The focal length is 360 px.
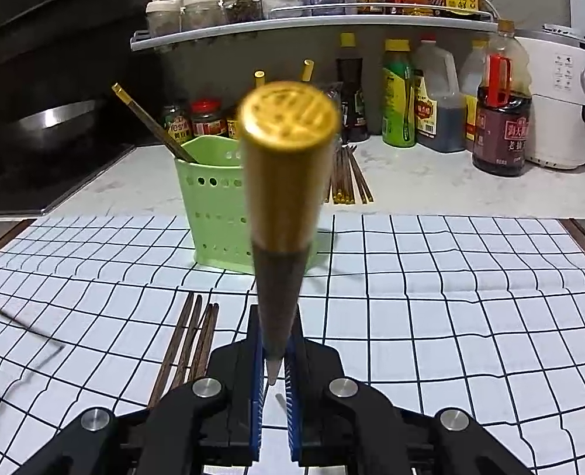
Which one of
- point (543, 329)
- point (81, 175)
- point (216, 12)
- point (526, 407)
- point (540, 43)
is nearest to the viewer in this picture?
point (526, 407)

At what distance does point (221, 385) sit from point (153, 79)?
924mm

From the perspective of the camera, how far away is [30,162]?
2.214 feet

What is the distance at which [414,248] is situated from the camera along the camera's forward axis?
0.419 meters

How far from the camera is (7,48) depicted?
2.449ft

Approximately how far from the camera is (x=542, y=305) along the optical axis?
0.302 metres

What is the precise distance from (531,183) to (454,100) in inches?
9.42

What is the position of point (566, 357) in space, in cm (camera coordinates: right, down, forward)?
(25.0, 11.0, 24.3)

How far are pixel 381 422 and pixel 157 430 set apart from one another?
44mm

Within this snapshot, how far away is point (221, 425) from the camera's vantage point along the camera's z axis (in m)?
0.068

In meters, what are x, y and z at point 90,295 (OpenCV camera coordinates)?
(-0.232, 0.069, 0.367)

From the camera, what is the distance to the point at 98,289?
0.373 metres

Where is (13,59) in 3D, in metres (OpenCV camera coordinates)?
(-0.866, -0.555, 0.769)

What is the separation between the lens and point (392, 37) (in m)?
0.693

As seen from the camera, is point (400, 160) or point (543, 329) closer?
point (543, 329)

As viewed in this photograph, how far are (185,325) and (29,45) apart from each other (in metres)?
1.033

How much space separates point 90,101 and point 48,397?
2.871 feet

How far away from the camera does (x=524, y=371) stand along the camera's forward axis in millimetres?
243

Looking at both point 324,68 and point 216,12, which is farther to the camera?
point 324,68

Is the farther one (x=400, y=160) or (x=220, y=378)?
(x=400, y=160)

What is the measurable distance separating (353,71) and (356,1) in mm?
163

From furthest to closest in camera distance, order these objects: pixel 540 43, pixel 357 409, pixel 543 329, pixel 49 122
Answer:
pixel 49 122 > pixel 540 43 > pixel 543 329 > pixel 357 409

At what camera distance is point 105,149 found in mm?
839
